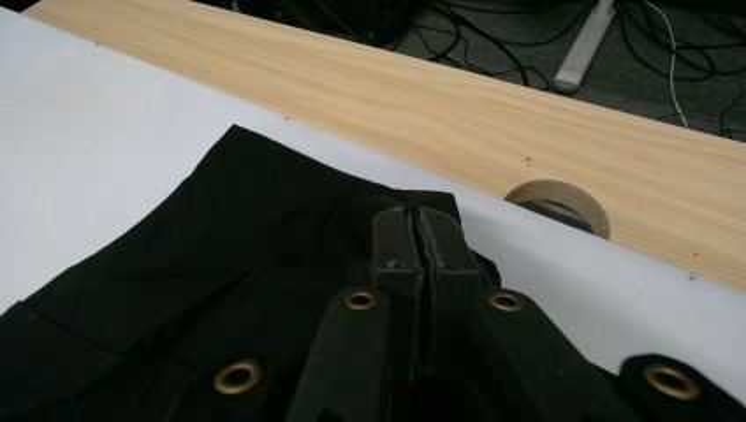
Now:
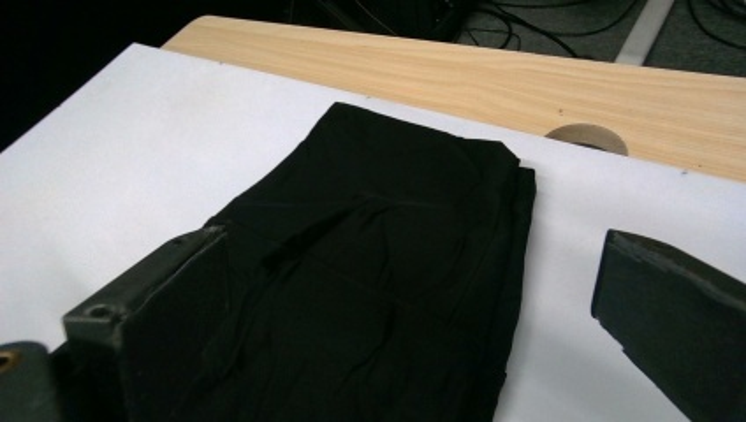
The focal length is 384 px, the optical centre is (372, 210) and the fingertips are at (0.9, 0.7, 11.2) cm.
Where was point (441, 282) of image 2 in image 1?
out of view
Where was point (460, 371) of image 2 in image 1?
out of view
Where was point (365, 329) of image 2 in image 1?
out of view
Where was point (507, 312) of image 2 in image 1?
out of view
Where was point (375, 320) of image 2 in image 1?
out of view
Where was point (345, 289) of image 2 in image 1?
out of view
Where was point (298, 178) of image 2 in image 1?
[170, 239]
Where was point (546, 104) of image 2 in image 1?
[510, 148]
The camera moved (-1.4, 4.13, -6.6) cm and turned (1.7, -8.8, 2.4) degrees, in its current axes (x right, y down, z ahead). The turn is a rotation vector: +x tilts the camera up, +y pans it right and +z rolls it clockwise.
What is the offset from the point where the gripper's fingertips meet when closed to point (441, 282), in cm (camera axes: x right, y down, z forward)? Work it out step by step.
Same point in image 1: out of view, so can't triangulate
Estimated depth ≈ 17.0 cm
Right of the camera = (x − centre x) × depth ÷ focal length = (441 − 372) × 17.0 ÷ 384 = 3.1 cm
Down from the camera = (y − centre y) × depth ÷ focal length = (282 − 210) × 17.0 ÷ 384 = 3.2 cm
Offset = (right, down, depth) − fingertips = (3.1, 3.2, 17.0) − (0.9, 0.7, 11.2) = (2.2, 2.5, 5.8) cm
If I closed now, would that point be between the fingertips? no
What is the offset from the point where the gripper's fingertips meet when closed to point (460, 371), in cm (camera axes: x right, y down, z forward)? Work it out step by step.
Same point in image 1: out of view, so can't triangulate
Estimated depth ≈ 15.1 cm
Right of the camera = (x − centre x) × depth ÷ focal length = (460 − 372) × 15.1 ÷ 384 = 3.5 cm
Down from the camera = (y − centre y) × depth ÷ focal length = (371 − 210) × 15.1 ÷ 384 = 6.3 cm
Offset = (right, down, depth) − fingertips = (3.5, 6.3, 15.1) − (0.9, 0.7, 11.2) = (2.6, 5.6, 3.9) cm
If I closed now, would that point be between the fingertips? no
